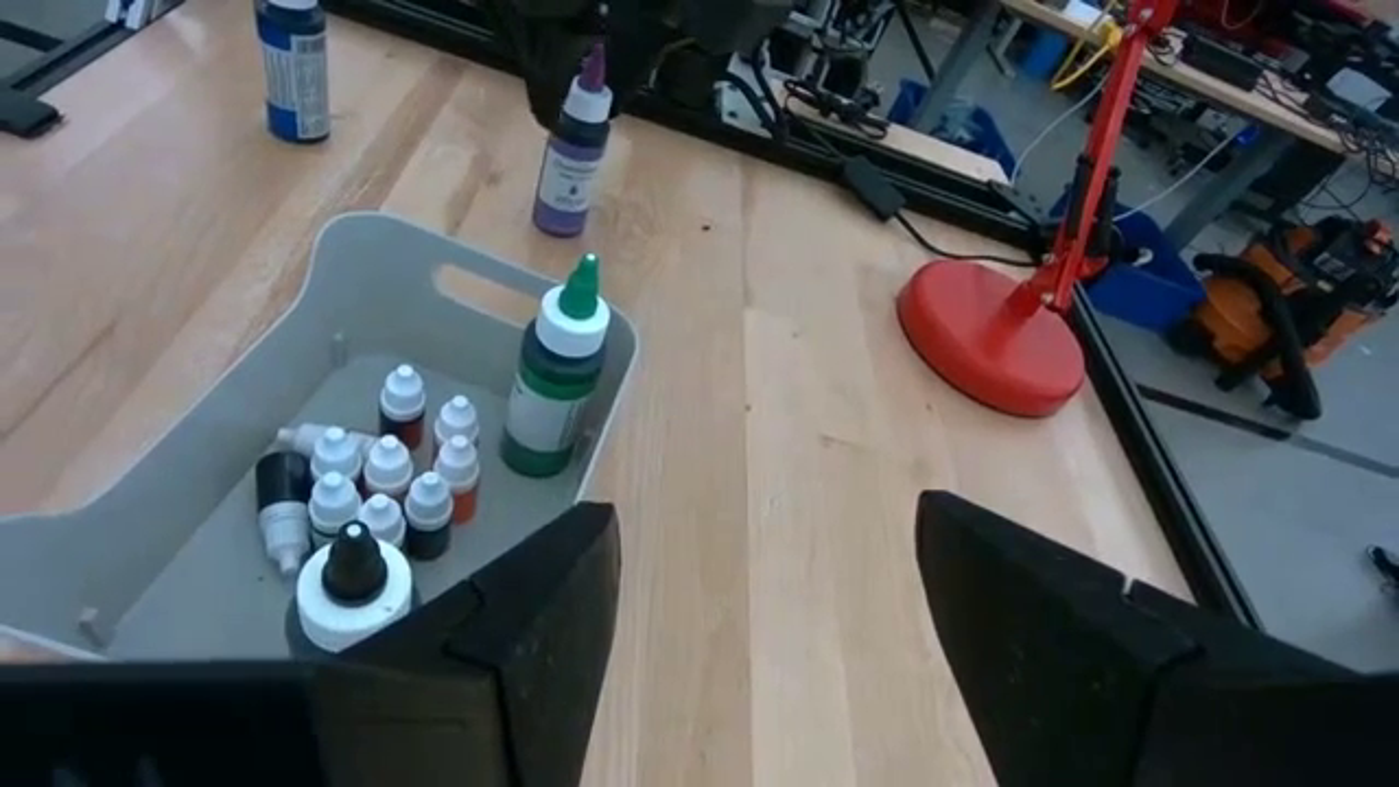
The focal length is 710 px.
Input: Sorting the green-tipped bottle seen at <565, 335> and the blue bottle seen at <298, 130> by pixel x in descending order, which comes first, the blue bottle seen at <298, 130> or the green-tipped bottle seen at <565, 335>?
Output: The green-tipped bottle.
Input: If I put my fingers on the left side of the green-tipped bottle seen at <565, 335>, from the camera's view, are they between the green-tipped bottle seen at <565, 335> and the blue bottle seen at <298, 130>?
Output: Yes.
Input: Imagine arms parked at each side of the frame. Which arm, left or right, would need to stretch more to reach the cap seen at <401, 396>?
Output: Right.
